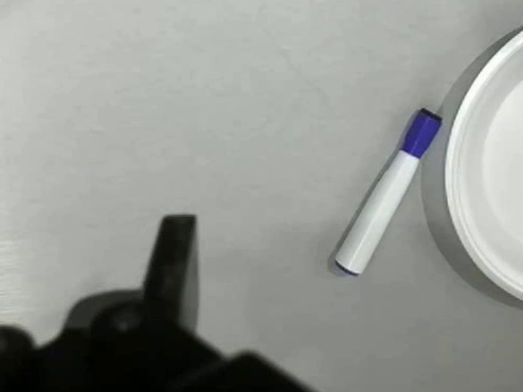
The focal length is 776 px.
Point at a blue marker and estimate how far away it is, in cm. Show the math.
Position in the image: (382, 208)
Edge pixels: (343, 271), (431, 112)
Apparent size = sqrt((431 - 343)^2 + (271 - 112)^2) = 182 px
Real size: about 13.0 cm
Distance = focal length * real size / apparent size = 776 * 13.0 / 182 = 55.4 cm
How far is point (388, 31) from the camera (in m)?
0.536
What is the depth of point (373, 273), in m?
0.579
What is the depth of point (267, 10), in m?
0.525
